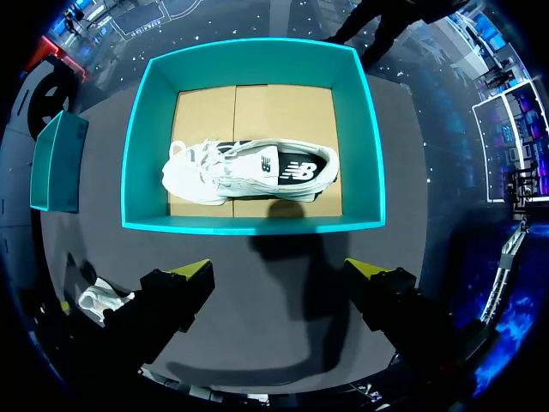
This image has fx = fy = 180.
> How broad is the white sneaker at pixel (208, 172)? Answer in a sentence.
The physical width of the white sneaker at pixel (208, 172) comes out to 75 millimetres.
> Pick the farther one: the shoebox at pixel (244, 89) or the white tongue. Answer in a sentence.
Ranking the shoebox at pixel (244, 89) and the white tongue by depth, the farther comes out as the shoebox.
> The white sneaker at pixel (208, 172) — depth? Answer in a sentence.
From the viewpoint of this photo, the white sneaker at pixel (208, 172) is 237 millimetres away.
